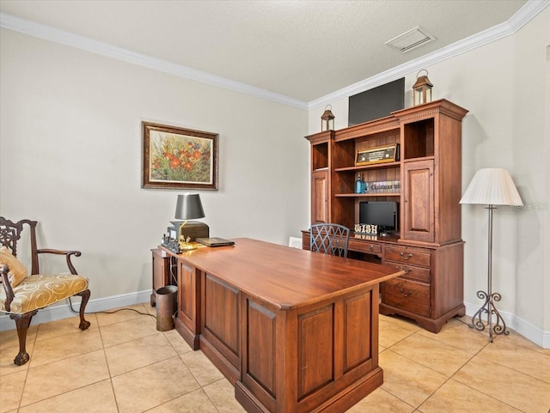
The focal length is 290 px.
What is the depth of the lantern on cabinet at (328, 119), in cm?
405.9
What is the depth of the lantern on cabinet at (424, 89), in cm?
294.5
